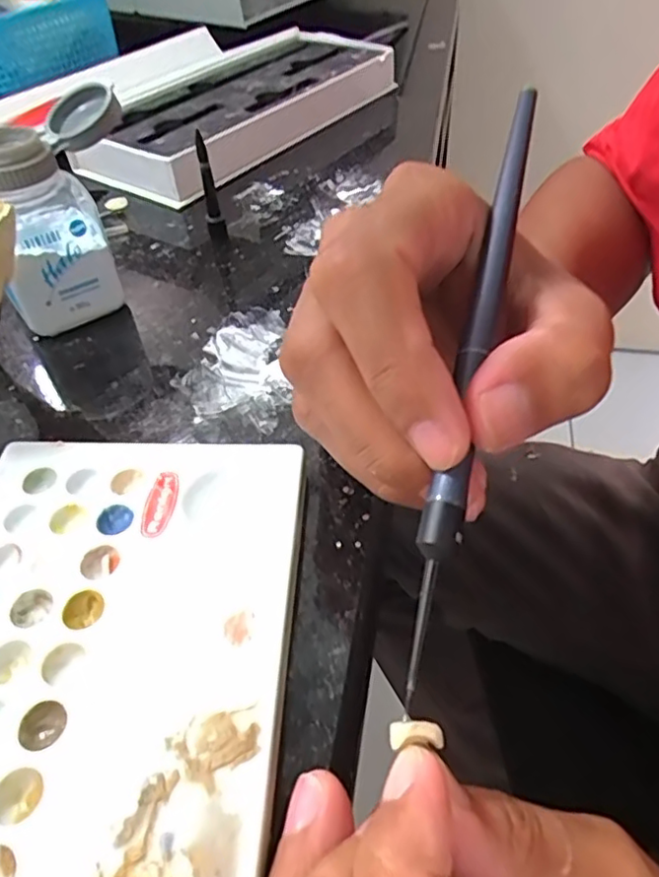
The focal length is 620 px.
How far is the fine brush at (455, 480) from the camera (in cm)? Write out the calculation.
Edges: (536, 96), (407, 681)
Physical span across the line of sight ≈ 13.7 cm
Span in the image = √((536 - 407)² + (681 - 96)²) = 599 px
Distance from the camera = focal length · physical span / span in the image = 620 · 13.7 / 599 = 14.2 cm
